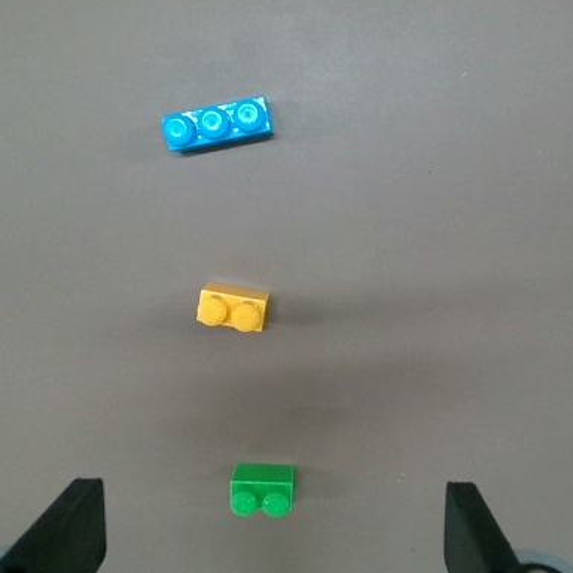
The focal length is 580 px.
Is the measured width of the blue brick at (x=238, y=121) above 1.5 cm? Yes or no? yes
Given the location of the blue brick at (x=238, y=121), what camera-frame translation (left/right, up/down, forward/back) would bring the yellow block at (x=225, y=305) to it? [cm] 1.7 to the right, 16.3 up, 3.6 back
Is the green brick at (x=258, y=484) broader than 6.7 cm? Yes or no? no
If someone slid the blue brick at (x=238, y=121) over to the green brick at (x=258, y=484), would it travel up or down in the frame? down
